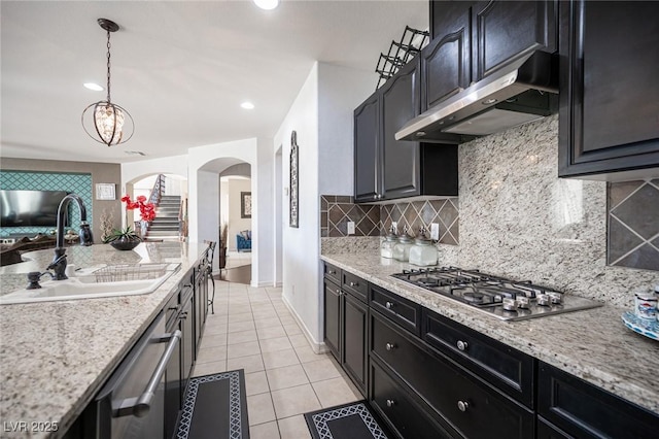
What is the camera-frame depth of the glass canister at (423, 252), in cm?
211.3
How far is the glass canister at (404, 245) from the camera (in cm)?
233.0
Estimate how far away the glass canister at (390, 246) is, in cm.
244.7
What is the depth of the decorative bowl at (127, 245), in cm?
275.4
